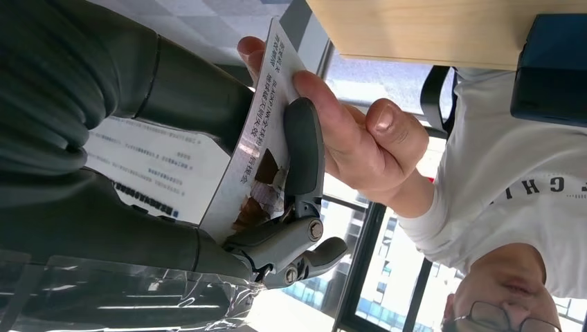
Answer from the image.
Q1. Verify: pixel [120, 146] has smaller depth from the camera than pixel [503, 20]. Yes or no?
A1. No

Q2. Judging by depth only, is pixel [141, 129] nearer to the viewer than pixel [504, 36]? Yes or no?
A2. No

Q3. How far into the scene is pixel [310, 27], counting from the camera?
A3. Relative to the camera, pixel [310, 27] sits at a depth of 125 cm.

